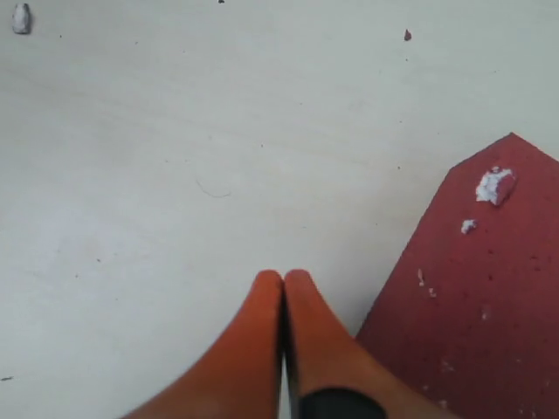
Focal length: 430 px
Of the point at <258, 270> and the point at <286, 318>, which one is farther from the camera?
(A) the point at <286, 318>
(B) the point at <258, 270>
(B) the point at <258, 270>
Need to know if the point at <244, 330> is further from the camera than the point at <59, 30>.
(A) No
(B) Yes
(A) No
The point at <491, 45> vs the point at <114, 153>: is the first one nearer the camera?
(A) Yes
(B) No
(B) No
